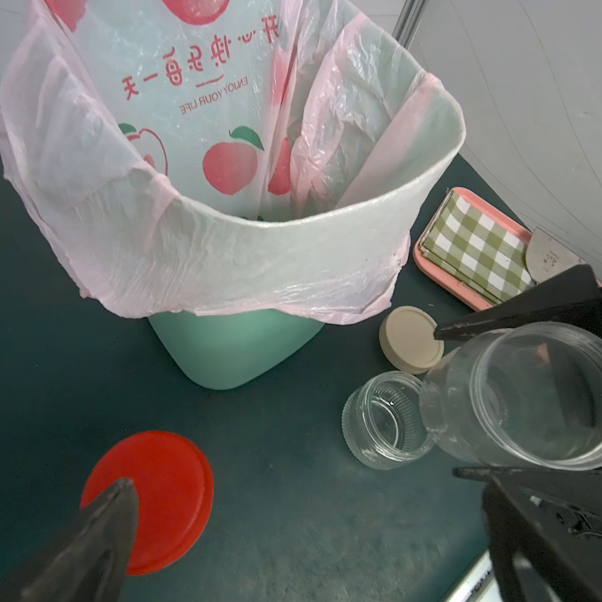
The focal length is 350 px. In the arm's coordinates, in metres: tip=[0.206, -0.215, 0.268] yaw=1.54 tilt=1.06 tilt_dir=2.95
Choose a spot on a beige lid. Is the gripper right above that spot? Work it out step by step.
Beige lid: pixel (410, 339)
Going straight down, the gripper lands at: (228, 531)
Offset right in the picture ≈ 0.194 m
Offset up in the picture ≈ 0.187 m
Picture right, in the arm's axes = (cos(yaw), sin(yaw)) = (cos(1.54), sin(1.54)) = (0.031, 1.000)
Picture up, in the arm's axes = (-sin(yaw), cos(yaw)) = (-1.000, 0.031)
Move = offset right × picture right + offset up × picture up = 0.194 × (0.031, 1.000) + 0.187 × (-1.000, 0.031) = (-0.181, 0.200) m
New position = tip + move = (0.206, -0.215) + (-0.181, 0.200) = (0.025, -0.015) m
Length of the move = √((-0.181)² + 0.200²) = 0.270 m
Lined up (within 0.02 m)? 0.270 ≥ 0.02, so no
